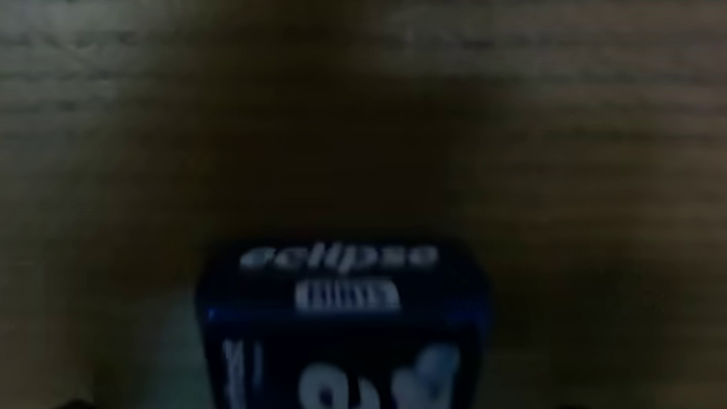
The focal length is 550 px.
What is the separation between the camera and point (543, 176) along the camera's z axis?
8.7cm

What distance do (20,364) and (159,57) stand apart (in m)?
0.060

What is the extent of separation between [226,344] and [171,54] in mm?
41

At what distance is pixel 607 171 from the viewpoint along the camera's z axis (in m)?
0.087

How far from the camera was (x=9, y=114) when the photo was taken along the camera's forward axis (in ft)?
0.252

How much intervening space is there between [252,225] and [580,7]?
57mm

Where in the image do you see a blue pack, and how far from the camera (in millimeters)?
(344, 383), 66 millimeters

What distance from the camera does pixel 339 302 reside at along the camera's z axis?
0.066 metres

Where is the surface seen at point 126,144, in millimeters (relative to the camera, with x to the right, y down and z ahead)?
(-35, -9, 80)

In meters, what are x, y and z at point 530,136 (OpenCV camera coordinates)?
(0.025, -0.010, 0.084)

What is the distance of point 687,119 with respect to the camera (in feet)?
0.281

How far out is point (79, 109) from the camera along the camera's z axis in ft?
0.254

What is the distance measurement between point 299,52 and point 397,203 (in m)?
0.027

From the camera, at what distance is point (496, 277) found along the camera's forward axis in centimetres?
9.2

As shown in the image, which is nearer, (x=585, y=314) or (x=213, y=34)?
(x=213, y=34)

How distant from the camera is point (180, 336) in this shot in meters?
0.091
